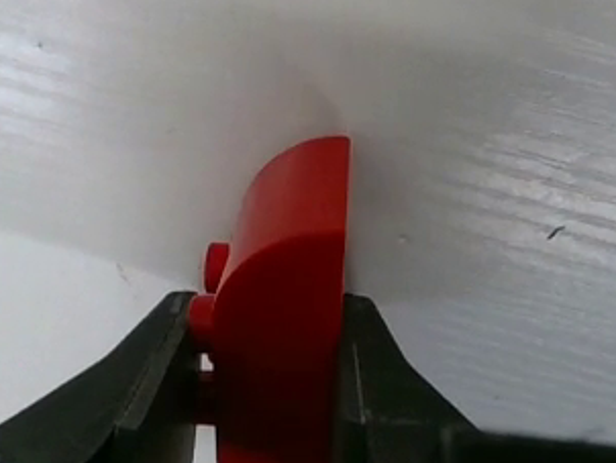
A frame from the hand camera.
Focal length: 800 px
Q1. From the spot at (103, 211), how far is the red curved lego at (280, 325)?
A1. They're about 48 mm apart.

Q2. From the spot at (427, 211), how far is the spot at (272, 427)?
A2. They're about 48 mm apart.

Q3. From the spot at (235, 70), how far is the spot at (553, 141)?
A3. They're about 56 mm apart.

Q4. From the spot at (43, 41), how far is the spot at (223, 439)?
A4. They're about 73 mm apart.

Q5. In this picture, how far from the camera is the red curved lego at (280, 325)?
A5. Depth: 123 mm.

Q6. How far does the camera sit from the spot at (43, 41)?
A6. Maybe 134 mm.

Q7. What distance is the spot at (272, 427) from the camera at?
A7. Depth: 131 mm.

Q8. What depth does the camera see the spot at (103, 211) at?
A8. Looks like 150 mm.

